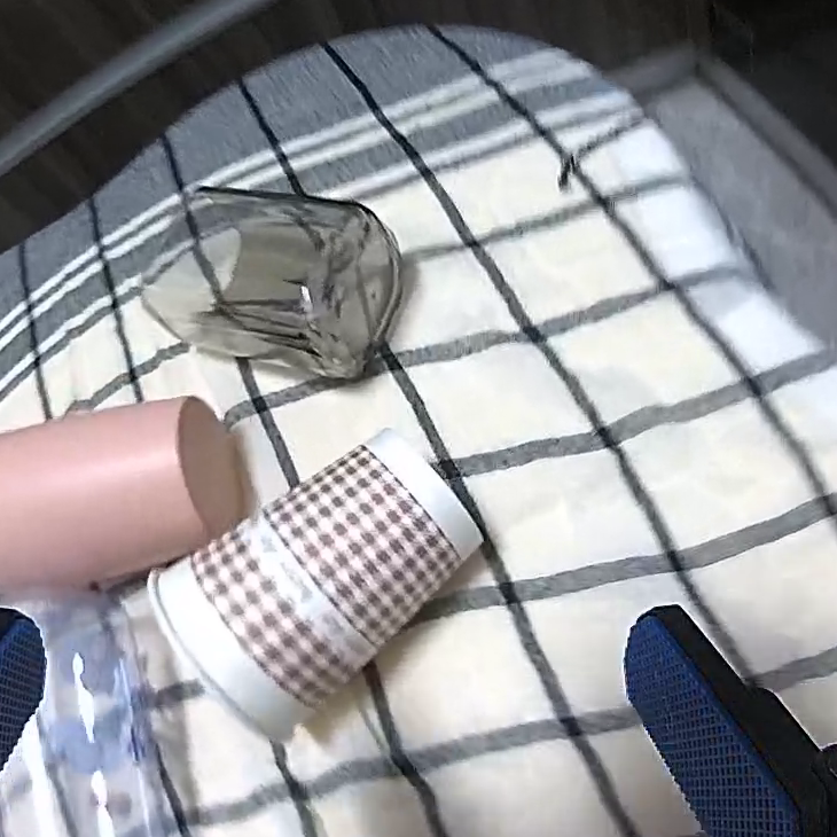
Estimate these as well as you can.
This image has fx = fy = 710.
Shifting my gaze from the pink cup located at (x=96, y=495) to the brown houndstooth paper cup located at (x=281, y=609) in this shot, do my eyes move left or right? Right.
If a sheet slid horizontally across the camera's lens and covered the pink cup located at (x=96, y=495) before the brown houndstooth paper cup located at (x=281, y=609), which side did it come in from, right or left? Left.
